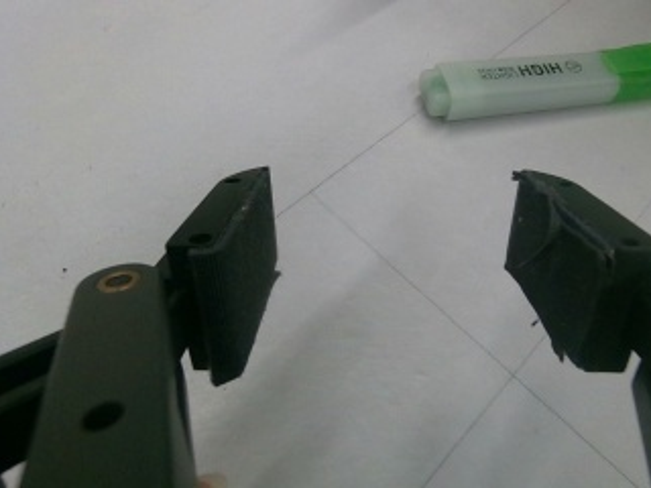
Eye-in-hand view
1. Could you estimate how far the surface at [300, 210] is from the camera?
approximately 16.0 cm
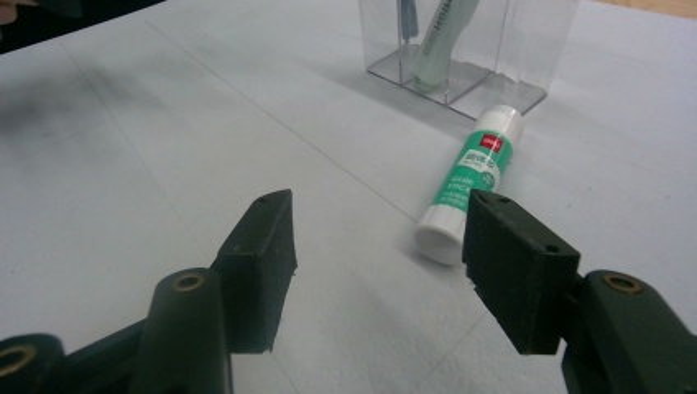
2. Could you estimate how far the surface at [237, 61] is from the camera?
approximately 33.5 cm
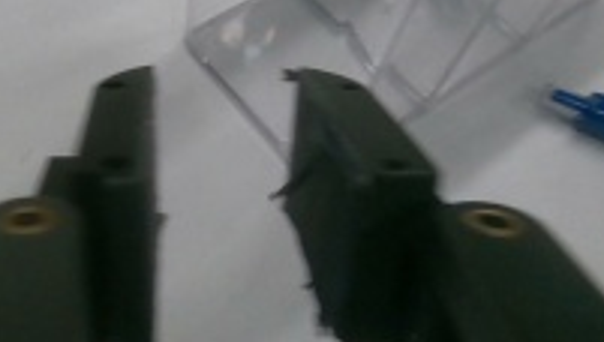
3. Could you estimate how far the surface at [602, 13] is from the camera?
approximately 22.3 cm
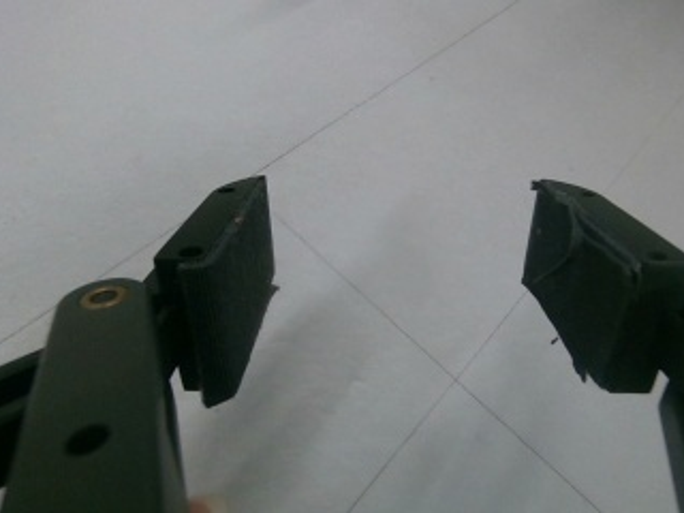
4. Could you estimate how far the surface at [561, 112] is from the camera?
approximately 19.2 cm
